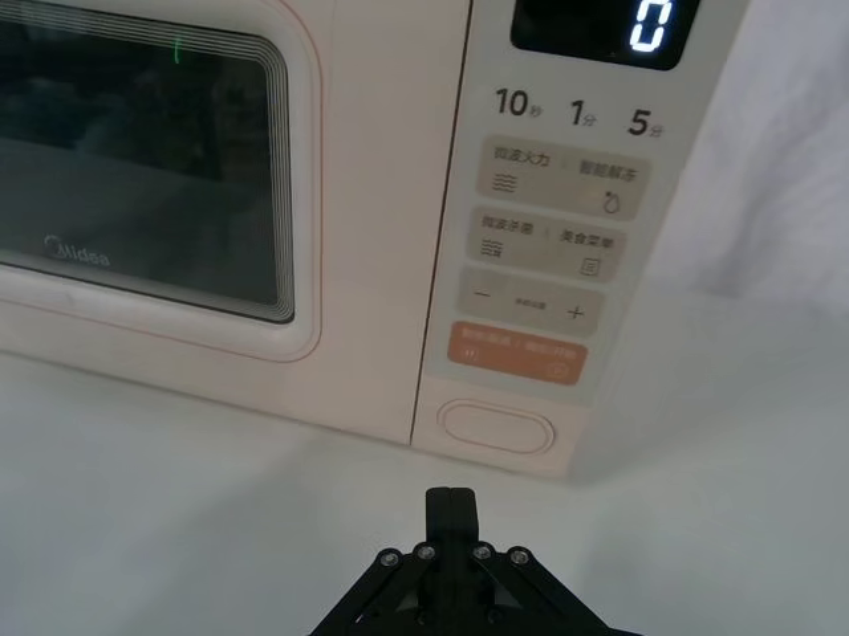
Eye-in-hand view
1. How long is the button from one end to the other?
about 55 mm
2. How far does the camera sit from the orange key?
about 231 mm
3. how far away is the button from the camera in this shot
about 256 mm
